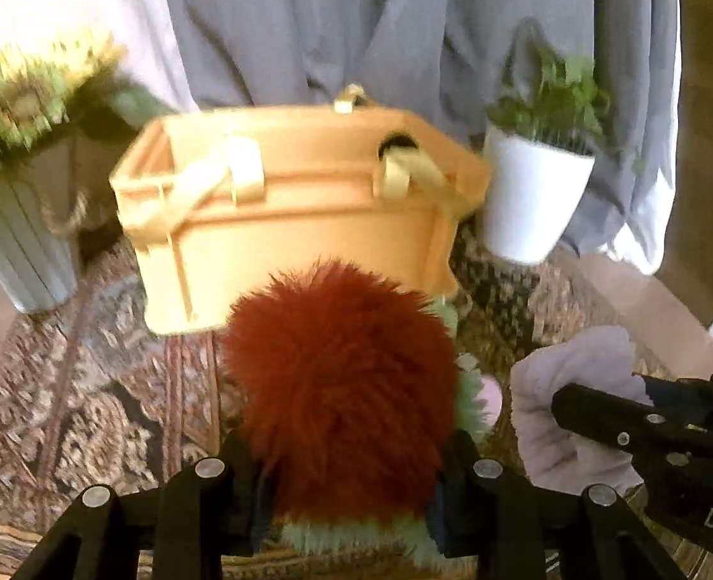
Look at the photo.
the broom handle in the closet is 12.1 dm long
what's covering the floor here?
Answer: a patterned rug
distance camera the plush at (337,386)
(in m)
Answer: The camera is 0.081 m from the plush at (337,386).
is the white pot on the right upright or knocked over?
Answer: upright
So how far is the plush at (337,386) from the spot at (330,153)? (in m)
Answer: Straight line: 0.383 m.
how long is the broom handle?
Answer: 12.1 dm
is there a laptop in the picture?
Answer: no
What is the depth value of the spot at (401,463)? (in m)
Answer: Depth: 0.080 m.
